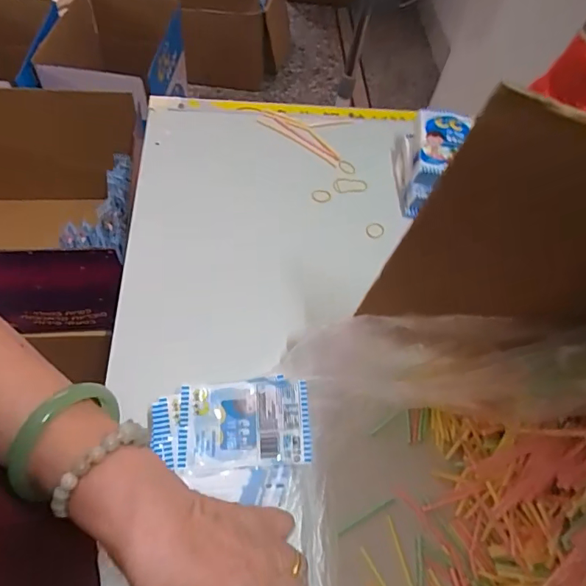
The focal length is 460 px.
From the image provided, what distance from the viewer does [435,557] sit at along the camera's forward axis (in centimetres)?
35.8

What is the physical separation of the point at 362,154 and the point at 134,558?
50.2cm

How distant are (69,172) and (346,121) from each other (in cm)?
45.7

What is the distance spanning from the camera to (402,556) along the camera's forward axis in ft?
1.171

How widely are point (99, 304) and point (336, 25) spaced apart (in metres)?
1.885

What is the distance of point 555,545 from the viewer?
32.1 cm

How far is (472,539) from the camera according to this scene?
14.28 inches

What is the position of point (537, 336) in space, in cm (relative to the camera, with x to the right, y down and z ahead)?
(17.9, 3.2, 33.8)

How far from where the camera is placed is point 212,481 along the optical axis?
35.3 centimetres

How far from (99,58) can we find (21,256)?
37.58 inches

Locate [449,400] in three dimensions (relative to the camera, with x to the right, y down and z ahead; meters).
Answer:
(0.115, 0.079, 0.337)

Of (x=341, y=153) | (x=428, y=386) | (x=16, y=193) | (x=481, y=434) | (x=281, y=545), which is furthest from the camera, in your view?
(x=16, y=193)

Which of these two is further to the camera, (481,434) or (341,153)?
(341,153)

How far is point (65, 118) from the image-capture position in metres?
0.661

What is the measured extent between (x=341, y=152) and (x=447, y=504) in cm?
43.3

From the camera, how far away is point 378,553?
14.10 inches

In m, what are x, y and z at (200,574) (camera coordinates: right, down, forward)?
(-0.052, 0.158, 0.258)

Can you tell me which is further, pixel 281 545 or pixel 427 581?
pixel 427 581

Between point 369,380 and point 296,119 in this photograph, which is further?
point 296,119

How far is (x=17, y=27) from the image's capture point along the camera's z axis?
42.76 inches

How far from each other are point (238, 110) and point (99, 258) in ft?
0.900

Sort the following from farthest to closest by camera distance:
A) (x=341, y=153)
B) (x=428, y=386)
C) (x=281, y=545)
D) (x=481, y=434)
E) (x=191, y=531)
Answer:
(x=341, y=153), (x=481, y=434), (x=428, y=386), (x=281, y=545), (x=191, y=531)

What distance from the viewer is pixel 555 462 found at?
0.348 metres
